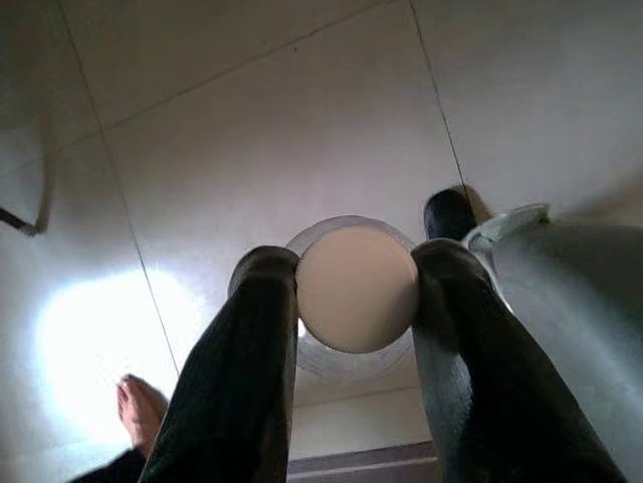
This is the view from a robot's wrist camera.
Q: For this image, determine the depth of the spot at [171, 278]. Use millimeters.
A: about 766mm
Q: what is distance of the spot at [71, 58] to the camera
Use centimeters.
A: about 79.1cm
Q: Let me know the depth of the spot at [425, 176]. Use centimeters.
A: about 62.9cm
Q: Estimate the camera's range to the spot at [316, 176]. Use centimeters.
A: about 67.0cm
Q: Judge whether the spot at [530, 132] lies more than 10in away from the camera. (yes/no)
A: yes
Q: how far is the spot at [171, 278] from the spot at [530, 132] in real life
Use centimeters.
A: about 65.1cm
